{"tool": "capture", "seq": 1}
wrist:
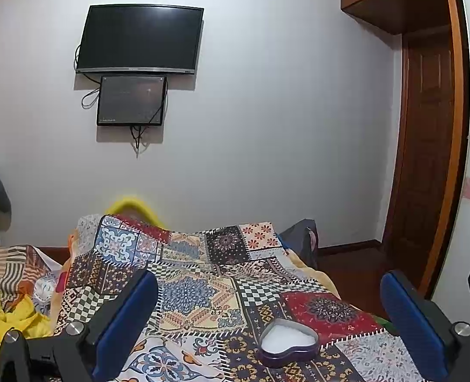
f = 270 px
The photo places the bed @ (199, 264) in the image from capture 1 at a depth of 0.821 metres.
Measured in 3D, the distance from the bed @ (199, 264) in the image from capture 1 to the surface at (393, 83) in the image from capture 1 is 2.235 metres.
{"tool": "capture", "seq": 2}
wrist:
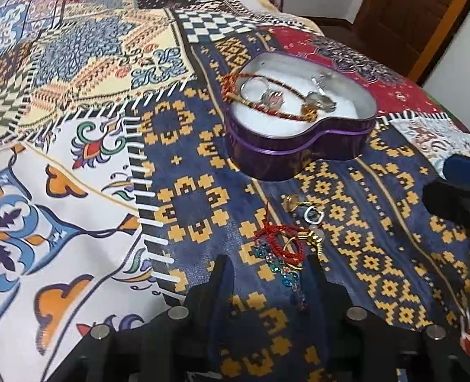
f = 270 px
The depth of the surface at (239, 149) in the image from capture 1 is 1.691 metres.
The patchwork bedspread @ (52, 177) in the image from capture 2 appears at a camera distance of 0.147 metres.
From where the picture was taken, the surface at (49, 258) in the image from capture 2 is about 0.106 metres away.
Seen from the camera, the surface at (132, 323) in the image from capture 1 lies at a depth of 0.088 metres.
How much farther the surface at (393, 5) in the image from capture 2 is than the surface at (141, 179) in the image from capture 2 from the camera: 1.132 metres.
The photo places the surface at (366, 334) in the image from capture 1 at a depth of 0.399 metres.
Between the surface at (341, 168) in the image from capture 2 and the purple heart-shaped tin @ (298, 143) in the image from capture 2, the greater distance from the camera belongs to the surface at (341, 168) in the image from capture 2.
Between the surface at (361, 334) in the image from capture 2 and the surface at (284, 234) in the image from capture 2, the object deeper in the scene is the surface at (284, 234) in the image from capture 2.
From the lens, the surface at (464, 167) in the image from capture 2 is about 0.103 metres away.
